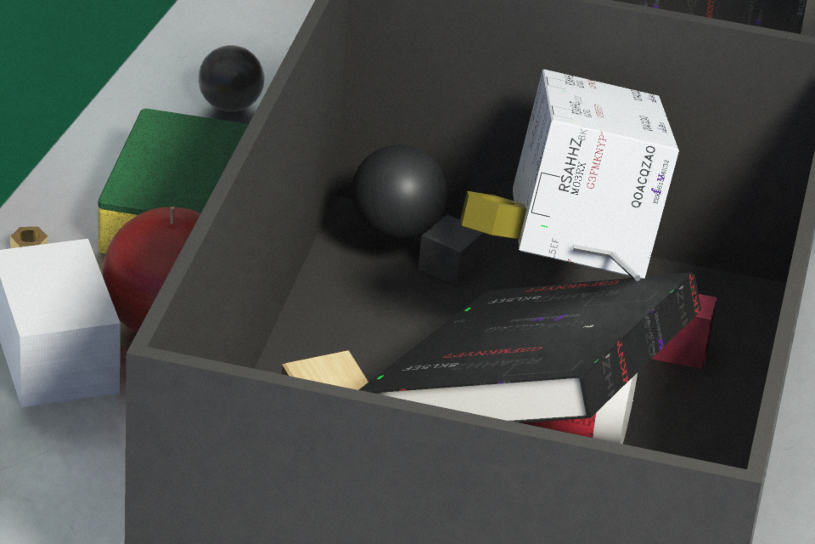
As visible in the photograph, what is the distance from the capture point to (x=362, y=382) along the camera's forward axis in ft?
4.79

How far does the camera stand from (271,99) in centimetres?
144.6

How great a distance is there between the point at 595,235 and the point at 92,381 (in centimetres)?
29.1

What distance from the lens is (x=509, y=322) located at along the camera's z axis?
1411mm

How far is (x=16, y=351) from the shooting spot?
4.856 ft

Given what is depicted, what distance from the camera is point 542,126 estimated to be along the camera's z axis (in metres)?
1.47

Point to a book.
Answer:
[543, 348]

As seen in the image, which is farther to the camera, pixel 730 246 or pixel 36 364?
pixel 730 246

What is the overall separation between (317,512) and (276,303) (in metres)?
0.28

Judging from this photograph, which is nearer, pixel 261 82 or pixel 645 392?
pixel 645 392

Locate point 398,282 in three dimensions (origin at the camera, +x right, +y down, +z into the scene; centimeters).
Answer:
(-0.5, 0.6, 160.3)

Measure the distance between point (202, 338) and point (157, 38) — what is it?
474mm

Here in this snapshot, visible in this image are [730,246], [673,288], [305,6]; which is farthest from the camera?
[305,6]

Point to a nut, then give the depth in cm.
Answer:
[493,215], 144.3 cm

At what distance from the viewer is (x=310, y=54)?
151.0 cm

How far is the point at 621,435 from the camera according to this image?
147.2 cm

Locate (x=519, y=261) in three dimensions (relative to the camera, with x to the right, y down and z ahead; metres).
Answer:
(0.067, -0.006, 1.628)

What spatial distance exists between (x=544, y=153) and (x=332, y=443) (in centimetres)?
24.2

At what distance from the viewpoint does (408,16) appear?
158.5cm
